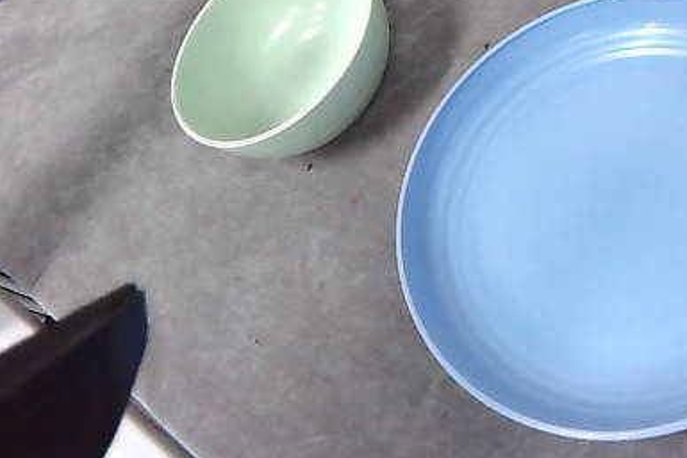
Prompt: The plate @ column 653, row 148 closer than 12 cm to the fingertips?
Response: Nope.

Prompt: Quick one: lateral offset from the jaws to the bowl @ column 281, row 56? A rough figure will do.
Response: 10 cm to the left.

Prompt: Is the bowl @ column 281, row 56 still farther away than 30 cm along the line the tool tip is pointing?
Response: Yep.

